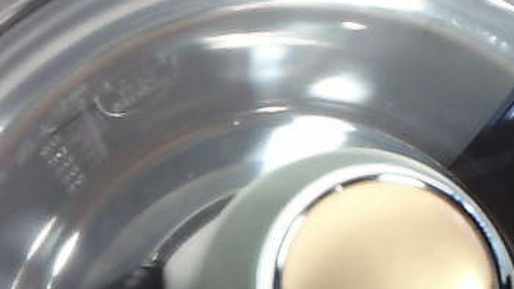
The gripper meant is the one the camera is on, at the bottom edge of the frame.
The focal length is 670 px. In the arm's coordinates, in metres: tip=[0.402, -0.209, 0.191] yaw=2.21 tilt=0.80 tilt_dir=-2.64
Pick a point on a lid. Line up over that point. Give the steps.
Lid: at (81, 147)
Where the gripper would land: (351, 279)
Gap right in the image ≈ -0.071 m
Gap up in the image ≈ 0.049 m
Image right, in the arm's axes = (cos(yaw), sin(yaw)) = (cos(2.21), sin(2.21)) = (-0.597, 0.803)
Image up, in the arm's axes = (-sin(yaw), cos(yaw)) = (-0.803, -0.597)
Move = gap right × image right + gap up × image up = -0.071 × (-0.597, 0.803) + 0.049 × (-0.803, -0.597) = (0.003, -0.086) m
Target = tip + move = (0.402, -0.209) + (0.003, -0.086) = (0.405, -0.295) m
Distance to move = √(0.003² + (-0.086)²) = 0.086 m
Already lined up (within 0.02 m)? 0.086 ≥ 0.02, so no
